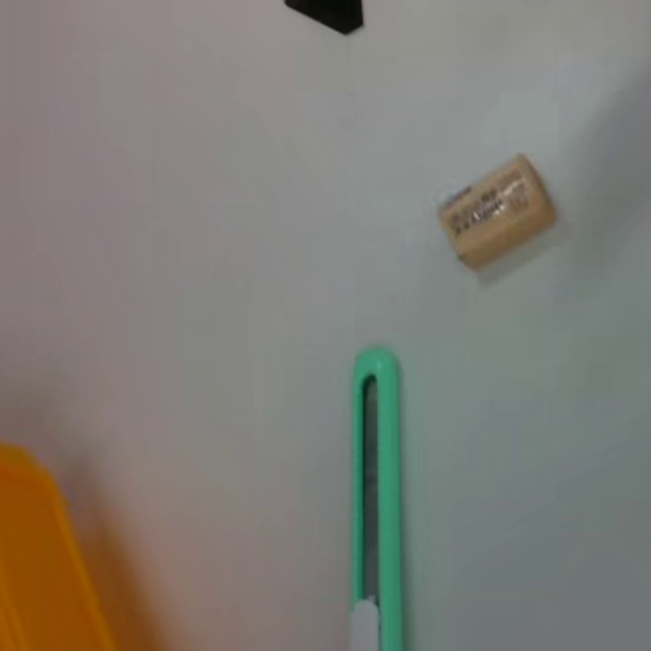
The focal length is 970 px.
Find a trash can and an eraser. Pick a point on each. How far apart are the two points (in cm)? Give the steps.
Trash can: pixel (10, 623), depth ≈ 27.3 cm
Eraser: pixel (495, 209), depth ≈ 29.3 cm
Difference across the image ≈ 18.1 cm
Depth difference = 29.3 - 27.3 = 2.0 cm
Total distance = √(difference across the image² + depth difference²) = √(18.1² + 2.0²) = 18.2 cm
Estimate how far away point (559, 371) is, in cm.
28.1
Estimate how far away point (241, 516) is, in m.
0.323
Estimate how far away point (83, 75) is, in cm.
43.5
